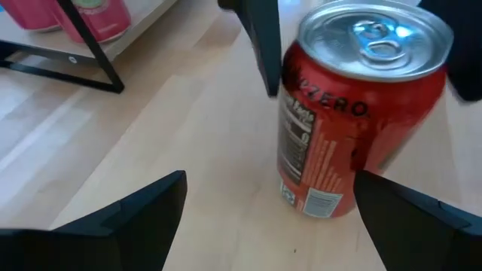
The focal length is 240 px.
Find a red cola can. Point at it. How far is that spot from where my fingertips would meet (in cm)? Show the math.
Where the fingertips would meet: at (265, 180), depth: about 11.0 cm
Red cola can: at (364, 71), depth: about 8.3 cm
Ahead = object depth - fingertip depth = 8.3 - 11.0 = -2.7 cm
Right of the fingertips: about 3.2 cm
Down from the fingertips: about -4.2 cm
Total distance = sqrt(ahead^2 + right^2 + down^2) = sqrt((-2.7)^2 + 3.2^2 + (-4.2)^2) = 5.9 cm
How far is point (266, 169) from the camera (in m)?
0.199
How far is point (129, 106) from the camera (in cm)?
25.4
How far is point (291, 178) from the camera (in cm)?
13.9
